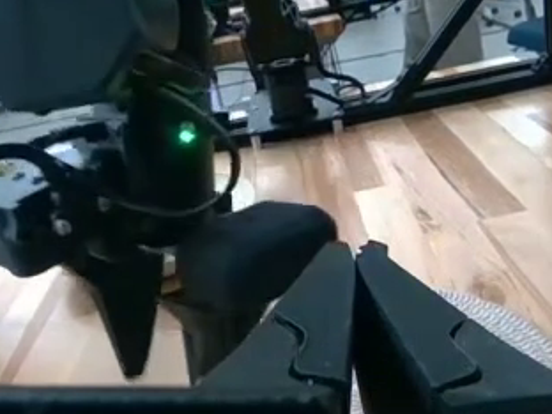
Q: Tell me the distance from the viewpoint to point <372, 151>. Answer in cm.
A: ~67.7cm.
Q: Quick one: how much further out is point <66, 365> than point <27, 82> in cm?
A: ~23.4cm.
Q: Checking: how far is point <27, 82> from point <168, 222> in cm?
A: ~8.4cm.
